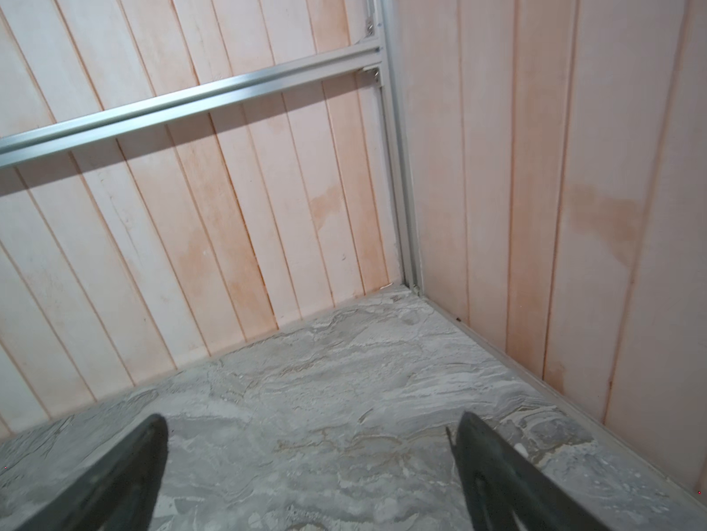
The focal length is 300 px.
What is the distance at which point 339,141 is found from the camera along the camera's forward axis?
50.3 centimetres

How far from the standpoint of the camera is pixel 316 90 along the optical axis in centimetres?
46.5

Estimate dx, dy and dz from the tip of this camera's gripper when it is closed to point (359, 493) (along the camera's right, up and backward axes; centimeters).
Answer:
(1.9, -15.2, -19.3)

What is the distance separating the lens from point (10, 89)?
0.321 m

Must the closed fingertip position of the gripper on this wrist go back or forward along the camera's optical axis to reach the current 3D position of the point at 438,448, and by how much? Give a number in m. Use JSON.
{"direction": "forward", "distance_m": 0.220}

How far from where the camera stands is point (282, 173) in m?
0.485

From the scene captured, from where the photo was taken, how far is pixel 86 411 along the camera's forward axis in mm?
430

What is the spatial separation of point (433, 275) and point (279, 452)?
37.8cm

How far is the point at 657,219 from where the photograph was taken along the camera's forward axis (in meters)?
0.266

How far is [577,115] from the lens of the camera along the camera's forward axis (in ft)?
0.947

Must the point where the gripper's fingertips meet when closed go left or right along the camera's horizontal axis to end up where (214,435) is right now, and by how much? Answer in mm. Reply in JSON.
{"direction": "left", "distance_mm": 164}

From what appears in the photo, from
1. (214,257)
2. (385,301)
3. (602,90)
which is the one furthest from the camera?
(385,301)

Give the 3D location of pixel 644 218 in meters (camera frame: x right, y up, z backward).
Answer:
(0.228, 0.036, -0.274)

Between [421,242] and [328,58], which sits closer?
[328,58]

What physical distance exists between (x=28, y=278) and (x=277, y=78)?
0.479m

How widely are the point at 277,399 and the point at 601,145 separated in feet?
1.394

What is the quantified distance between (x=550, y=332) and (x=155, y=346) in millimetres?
596

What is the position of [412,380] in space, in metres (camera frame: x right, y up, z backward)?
(0.069, -0.135, -0.388)

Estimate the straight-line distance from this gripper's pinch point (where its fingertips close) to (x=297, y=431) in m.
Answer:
0.295

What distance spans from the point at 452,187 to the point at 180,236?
43.3cm

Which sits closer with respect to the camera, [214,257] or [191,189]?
[191,189]

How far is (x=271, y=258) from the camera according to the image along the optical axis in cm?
52.1

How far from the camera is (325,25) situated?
0.442 m

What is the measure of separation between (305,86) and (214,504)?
526 millimetres

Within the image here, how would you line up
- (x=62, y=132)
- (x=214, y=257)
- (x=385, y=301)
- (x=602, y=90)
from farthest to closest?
(x=385, y=301), (x=214, y=257), (x=62, y=132), (x=602, y=90)

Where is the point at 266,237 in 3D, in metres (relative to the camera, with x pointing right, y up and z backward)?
(-0.158, 0.046, -0.507)

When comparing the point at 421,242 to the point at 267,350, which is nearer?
the point at 267,350
